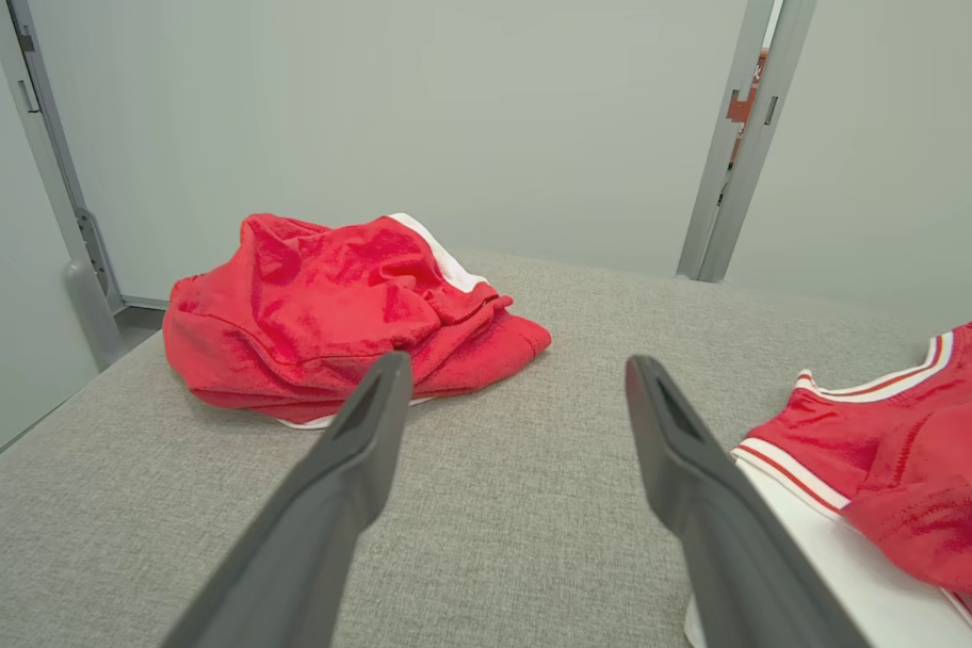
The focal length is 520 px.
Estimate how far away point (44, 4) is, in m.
0.681
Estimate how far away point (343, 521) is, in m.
0.075
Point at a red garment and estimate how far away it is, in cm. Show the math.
Position in the image: (324, 297)
Opposite edges: (165, 316), (539, 326)
Size in pixels = sqrt((539 - 165)^2 + (326 - 316)^2) = 374 px
Actual size: about 20.8 cm
Depth = focal length * actual size / size in pixels = 520 * 20.8 / 374 = 28.9 cm
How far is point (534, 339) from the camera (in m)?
0.316
